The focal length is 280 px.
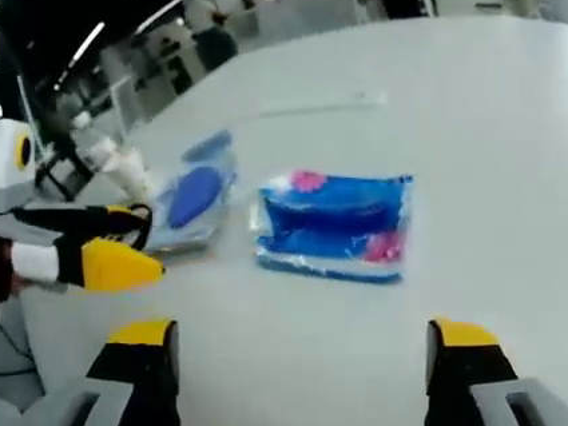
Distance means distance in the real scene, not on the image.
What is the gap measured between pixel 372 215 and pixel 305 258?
64 millimetres

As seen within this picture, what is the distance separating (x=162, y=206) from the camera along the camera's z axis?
0.371 m

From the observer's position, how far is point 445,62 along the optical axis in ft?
1.269

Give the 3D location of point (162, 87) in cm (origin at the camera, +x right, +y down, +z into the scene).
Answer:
(-196.7, -197.3, 389.6)

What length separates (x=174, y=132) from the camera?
611 millimetres

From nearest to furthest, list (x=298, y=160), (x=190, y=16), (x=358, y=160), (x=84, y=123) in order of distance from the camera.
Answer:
(x=358, y=160), (x=298, y=160), (x=84, y=123), (x=190, y=16)

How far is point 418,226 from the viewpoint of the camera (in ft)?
0.693

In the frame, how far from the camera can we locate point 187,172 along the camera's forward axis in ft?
1.330

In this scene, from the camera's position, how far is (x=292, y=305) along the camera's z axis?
8.26 inches

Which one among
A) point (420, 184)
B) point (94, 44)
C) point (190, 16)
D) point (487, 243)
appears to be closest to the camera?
point (487, 243)

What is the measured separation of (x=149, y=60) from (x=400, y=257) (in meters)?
4.996

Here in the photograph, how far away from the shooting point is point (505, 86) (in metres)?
0.284

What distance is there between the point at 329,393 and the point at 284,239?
135 millimetres

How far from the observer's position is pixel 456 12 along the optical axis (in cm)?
184.8

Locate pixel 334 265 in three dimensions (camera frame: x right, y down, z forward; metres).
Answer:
(0.039, 0.041, 0.214)

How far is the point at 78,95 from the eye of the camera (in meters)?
3.653

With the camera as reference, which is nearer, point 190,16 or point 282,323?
point 282,323

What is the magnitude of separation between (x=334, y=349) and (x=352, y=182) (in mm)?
160

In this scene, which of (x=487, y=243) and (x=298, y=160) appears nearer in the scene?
(x=487, y=243)

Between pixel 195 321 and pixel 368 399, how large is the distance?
0.519 ft

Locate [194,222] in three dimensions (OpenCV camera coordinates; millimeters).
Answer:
(-106, 12, 324)

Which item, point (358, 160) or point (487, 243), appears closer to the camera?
point (487, 243)

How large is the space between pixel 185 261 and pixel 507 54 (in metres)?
0.632
